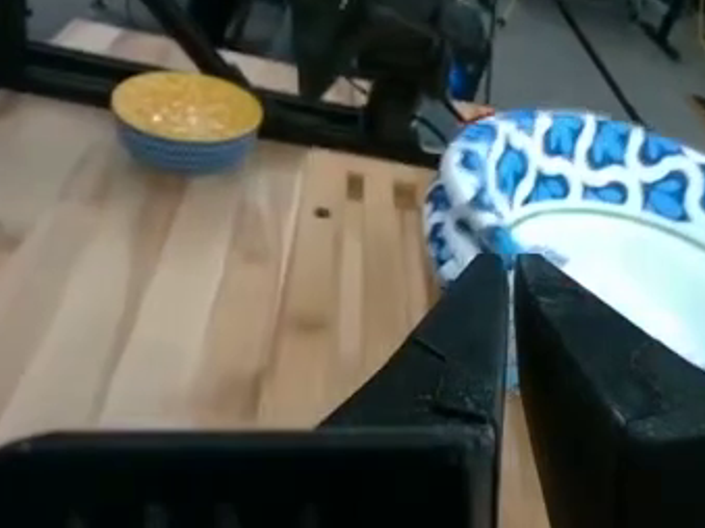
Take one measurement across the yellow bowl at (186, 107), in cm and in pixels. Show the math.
True size ≈ 11.9 cm
Edges: (113, 101), (260, 113)
Size in pixels = √((260 − 113)² + (113 − 101)²) = 147 px
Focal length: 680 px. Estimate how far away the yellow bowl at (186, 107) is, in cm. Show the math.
Distance from the camera = focal length × true size / size in pixels = 680 × 11.9 / 147 = 55.0 cm
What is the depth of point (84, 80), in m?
0.646
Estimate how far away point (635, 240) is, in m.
0.329
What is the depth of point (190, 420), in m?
0.387
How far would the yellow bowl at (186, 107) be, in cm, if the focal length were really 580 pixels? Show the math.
Distance from the camera = focal length × true size / size in pixels = 580 × 11.9 / 147 = 47.0 cm
